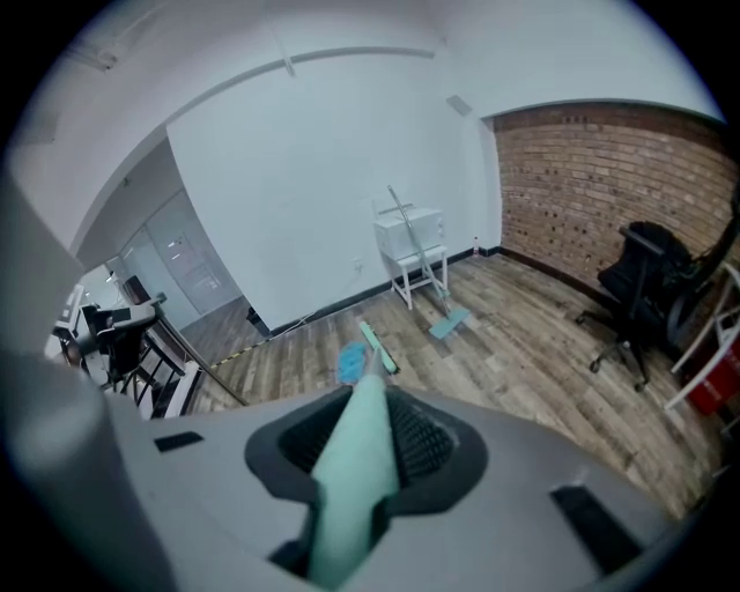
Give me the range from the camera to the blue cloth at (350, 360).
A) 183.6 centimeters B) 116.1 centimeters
B)
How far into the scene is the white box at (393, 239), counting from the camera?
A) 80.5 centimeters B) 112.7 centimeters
B)
